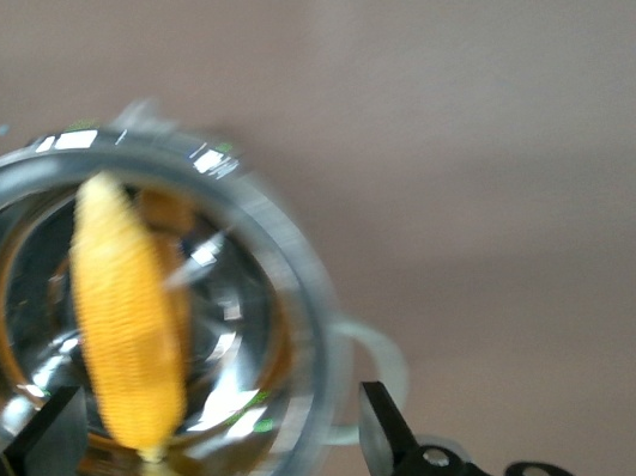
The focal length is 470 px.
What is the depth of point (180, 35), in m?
0.325
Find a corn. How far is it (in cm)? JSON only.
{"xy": [127, 321], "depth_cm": 22.9}
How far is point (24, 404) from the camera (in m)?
0.295
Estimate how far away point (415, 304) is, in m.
0.355
